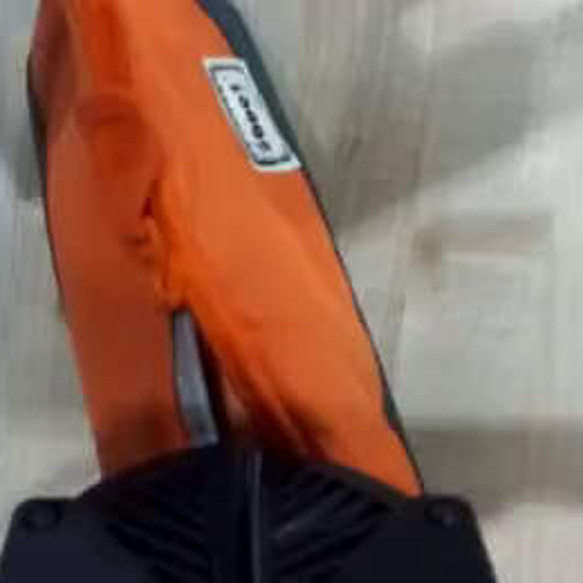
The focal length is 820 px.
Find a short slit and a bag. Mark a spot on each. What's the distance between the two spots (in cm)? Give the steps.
Short slit: pixel (180, 368), depth: about 19.7 cm
Bag: pixel (180, 247), depth: about 20.4 cm
Offset in the image plane: about 3.0 cm
Depth offset = 20.4 - 19.7 = 0.7 cm
Distance = sqrt(offset in the image plane^2 + depth offset^2) = sqrt(3.0^2 + 0.7^2) = 3.1 cm
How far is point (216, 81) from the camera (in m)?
0.221
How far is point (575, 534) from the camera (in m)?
0.283
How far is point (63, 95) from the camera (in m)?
0.217
